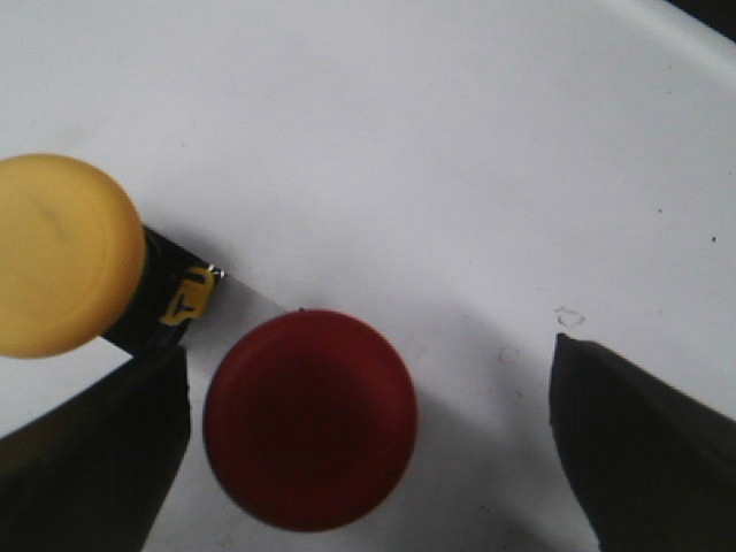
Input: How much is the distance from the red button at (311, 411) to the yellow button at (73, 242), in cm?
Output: Estimated: 5.3 cm.
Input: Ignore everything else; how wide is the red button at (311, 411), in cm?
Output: Probably around 3.8 cm.
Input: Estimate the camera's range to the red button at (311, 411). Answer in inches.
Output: 3.9 in, roughly.
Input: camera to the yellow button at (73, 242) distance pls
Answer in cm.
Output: About 10.3 cm from the camera.
